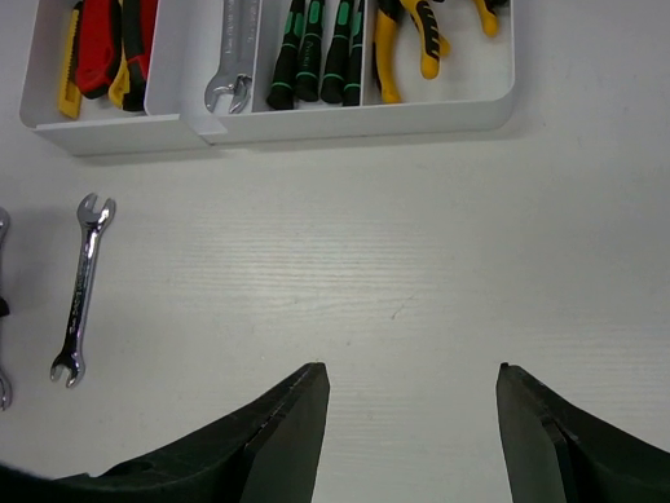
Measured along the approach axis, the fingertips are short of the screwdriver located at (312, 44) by 12.3 in.
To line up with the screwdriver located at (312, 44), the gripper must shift left.
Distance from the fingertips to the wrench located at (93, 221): 14.1 in.
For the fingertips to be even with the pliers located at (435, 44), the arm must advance 10.5 in.
